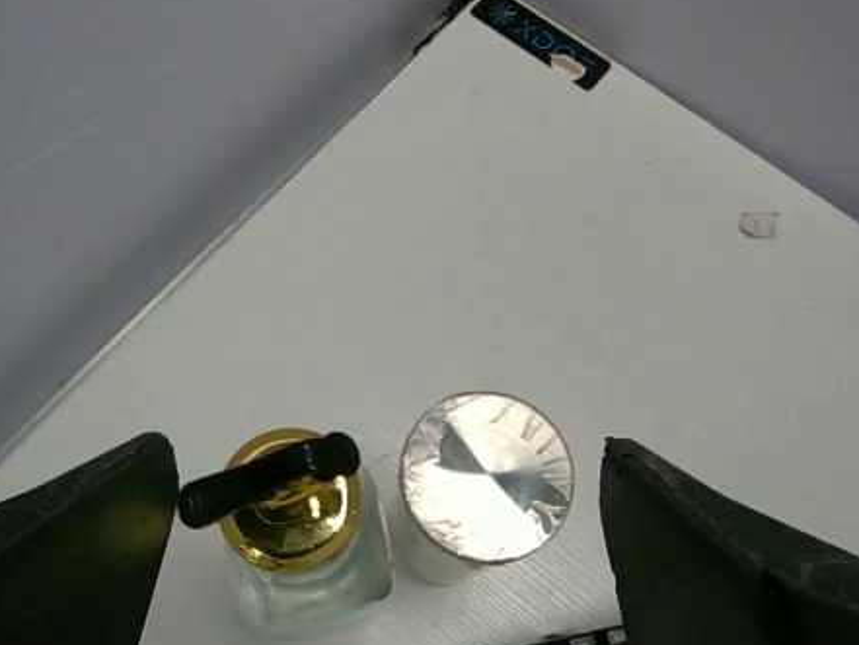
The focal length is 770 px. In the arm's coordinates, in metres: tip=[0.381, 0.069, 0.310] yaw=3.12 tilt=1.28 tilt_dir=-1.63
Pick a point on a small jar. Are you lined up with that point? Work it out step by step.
Small jar: pixel (306, 527)
Going straight down, the gripper lands at: (366, 511)
Error right in the picture ~ -0.016 m
Error up in the picture ~ -0.004 m
Picture right, in the arm's axes = (cos(yaw), sin(yaw)) = (cos(3.12), sin(3.12)) = (-1.000, 0.022)
Picture up, in the arm's axes = (-sin(yaw), cos(yaw)) = (-0.022, -1.000)
Move = error right * picture right + error up * picture up = -0.016 * (-1.000, 0.022) + (-0.004) * (-0.022, -1.000) = (0.016, 0.004) m
Target = tip + move = (0.381, 0.069) + (0.016, 0.004) = (0.397, 0.073) m
Distance to move = sqrt(0.016**2 + 0.004**2) = 0.016 m
Lined up (within 0.02 m)? 0.016 < 0.02, so yes
